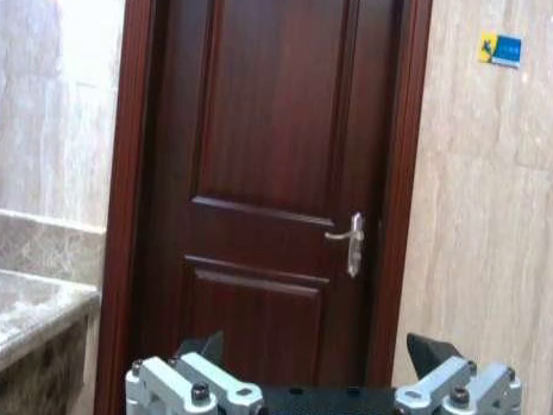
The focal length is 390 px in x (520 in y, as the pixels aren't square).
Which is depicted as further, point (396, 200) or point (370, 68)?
point (370, 68)

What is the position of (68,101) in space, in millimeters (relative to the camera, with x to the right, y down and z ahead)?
(-555, -213, 1065)

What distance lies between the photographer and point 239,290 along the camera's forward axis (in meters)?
1.165

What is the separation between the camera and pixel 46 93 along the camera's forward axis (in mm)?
1064

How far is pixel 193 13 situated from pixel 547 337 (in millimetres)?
1260

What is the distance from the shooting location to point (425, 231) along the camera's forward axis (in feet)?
3.511

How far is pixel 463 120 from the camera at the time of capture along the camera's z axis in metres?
1.072

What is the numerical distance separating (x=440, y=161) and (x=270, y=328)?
2.027 feet

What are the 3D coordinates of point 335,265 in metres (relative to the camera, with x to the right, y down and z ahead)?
(0.183, 0.132, 1.163)

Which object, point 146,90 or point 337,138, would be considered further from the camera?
point 337,138

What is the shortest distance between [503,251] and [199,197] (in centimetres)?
89.4

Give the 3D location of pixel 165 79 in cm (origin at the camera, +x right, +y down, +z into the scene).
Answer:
(-32.2, -28.4, 115.9)

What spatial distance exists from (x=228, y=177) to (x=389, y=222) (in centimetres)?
47.7

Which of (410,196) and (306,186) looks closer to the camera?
(410,196)

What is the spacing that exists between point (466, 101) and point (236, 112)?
668 millimetres

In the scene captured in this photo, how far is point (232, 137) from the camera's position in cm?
116.5

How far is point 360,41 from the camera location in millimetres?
1162

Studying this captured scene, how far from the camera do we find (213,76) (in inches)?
45.82

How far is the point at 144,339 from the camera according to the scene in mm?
1168

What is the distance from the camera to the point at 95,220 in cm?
106.6

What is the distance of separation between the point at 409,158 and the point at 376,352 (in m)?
0.413
